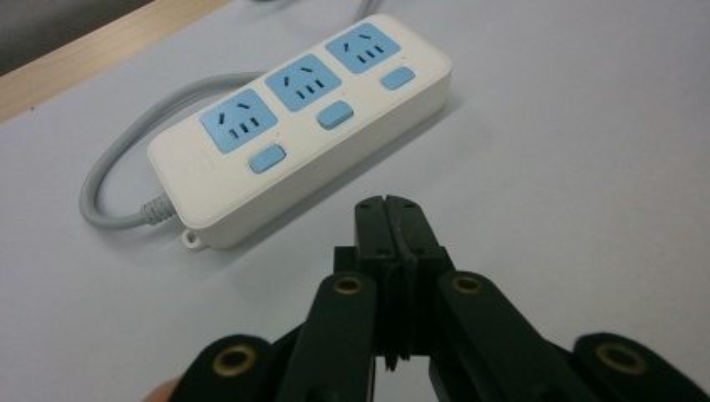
> Which is further off, point 677,27 or the power strip located at 305,121? Tell me briefly.
Looks like point 677,27.
> Looking at this photo, what's the depth of the blue switches located at 267,156? Tell me briefly.
Close to 18.3 centimetres.
> I'd like the distance from the camera to point 79,320. Tell me briefly.
It's about 18.1 centimetres away.
